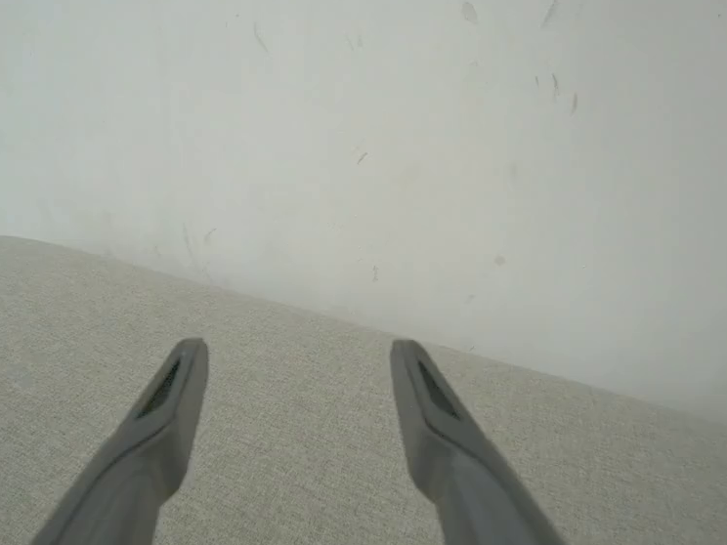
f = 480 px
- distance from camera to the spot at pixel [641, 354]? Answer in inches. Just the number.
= 19.5
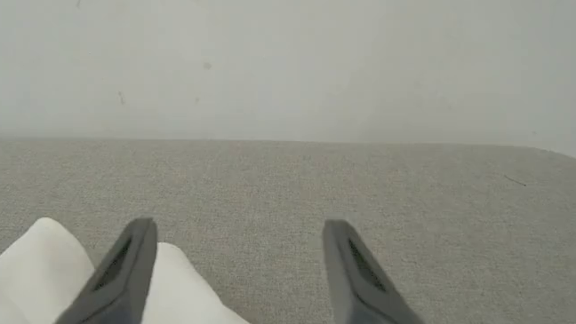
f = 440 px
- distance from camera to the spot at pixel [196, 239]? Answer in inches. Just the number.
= 12.9
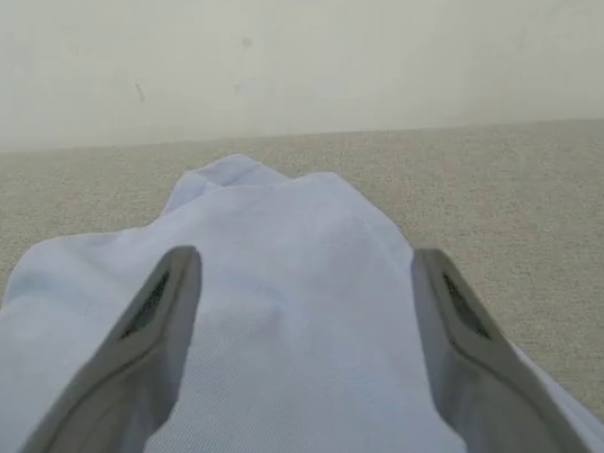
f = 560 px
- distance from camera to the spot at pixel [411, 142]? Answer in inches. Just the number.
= 17.5
